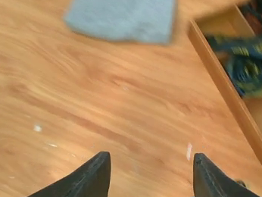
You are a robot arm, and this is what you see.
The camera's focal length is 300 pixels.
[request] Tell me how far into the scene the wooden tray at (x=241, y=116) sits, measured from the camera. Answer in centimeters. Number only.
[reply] 45.3
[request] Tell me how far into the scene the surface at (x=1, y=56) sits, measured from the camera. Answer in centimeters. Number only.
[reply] 56.6
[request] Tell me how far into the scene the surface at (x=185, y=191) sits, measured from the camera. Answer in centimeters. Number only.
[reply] 44.1
